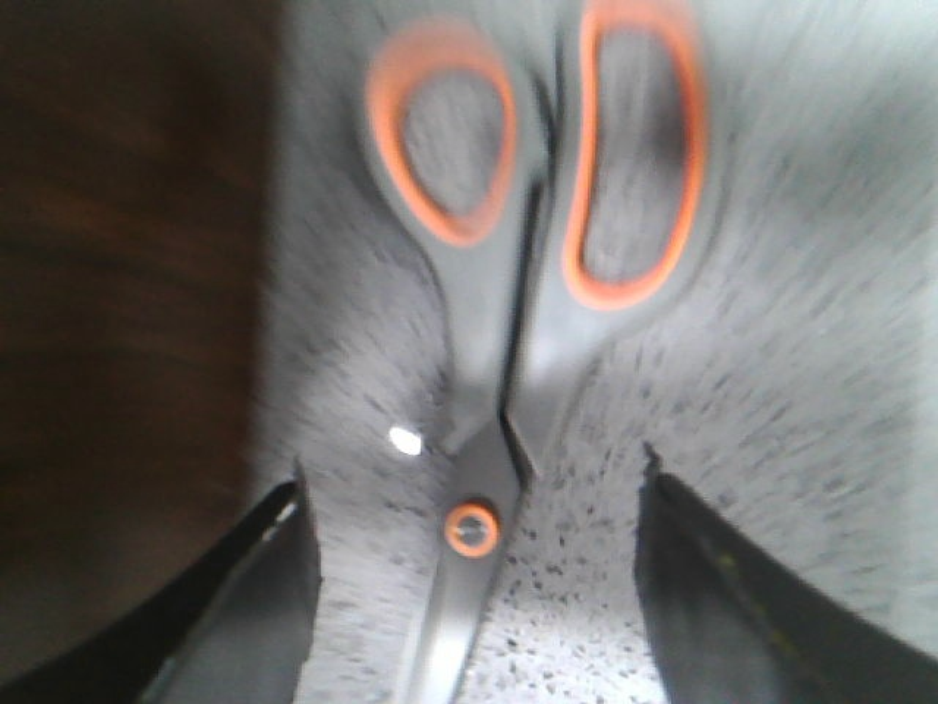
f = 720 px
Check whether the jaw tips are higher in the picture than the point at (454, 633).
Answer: Yes.
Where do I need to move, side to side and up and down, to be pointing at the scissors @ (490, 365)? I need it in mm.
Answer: Right: 3 millimeters and up: 10 millimeters.
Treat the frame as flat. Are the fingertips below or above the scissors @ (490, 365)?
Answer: Below.
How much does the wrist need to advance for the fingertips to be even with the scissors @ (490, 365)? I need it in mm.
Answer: 47 millimeters.
